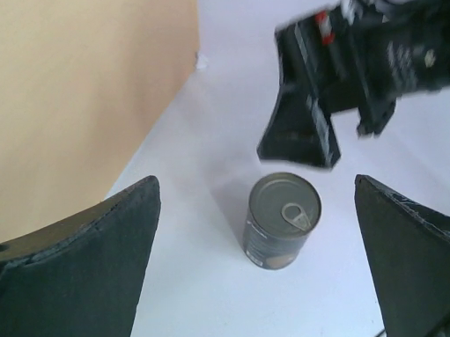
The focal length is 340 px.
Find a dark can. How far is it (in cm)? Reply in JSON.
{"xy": [285, 204], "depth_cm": 34.9}
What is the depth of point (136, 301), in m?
0.122
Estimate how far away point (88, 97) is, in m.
0.336
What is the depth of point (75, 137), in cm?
33.6
